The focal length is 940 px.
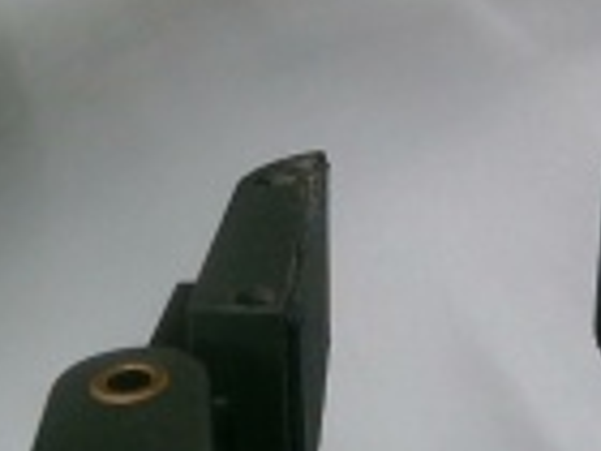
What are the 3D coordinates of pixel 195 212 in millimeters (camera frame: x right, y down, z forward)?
(-26, -4, 242)

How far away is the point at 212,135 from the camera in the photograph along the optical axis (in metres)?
0.259

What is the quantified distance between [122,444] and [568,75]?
0.570ft

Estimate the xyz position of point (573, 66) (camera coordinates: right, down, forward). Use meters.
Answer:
(0.065, -0.038, 0.215)

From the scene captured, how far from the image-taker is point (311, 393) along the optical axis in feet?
0.266

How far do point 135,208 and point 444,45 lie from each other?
93 mm

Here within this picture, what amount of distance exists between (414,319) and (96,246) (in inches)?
3.83

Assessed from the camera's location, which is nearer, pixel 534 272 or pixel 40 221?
pixel 534 272

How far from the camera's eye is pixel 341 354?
19.6 centimetres

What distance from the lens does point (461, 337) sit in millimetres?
186

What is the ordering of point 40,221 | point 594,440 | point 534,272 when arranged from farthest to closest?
point 40,221, point 534,272, point 594,440

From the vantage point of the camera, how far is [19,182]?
11.23 inches

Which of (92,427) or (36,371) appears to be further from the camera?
(36,371)

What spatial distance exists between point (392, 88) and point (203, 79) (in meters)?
0.064

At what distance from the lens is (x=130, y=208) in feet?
0.838

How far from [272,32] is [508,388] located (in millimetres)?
142

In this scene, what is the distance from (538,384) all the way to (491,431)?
0.012 metres

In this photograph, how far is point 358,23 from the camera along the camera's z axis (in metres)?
0.261

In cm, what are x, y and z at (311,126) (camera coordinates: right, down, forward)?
(0.3, -2.6, 24.3)

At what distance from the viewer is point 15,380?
0.235m

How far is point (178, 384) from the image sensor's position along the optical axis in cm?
7.2

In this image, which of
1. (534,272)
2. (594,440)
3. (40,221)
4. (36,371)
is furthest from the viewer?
(40,221)
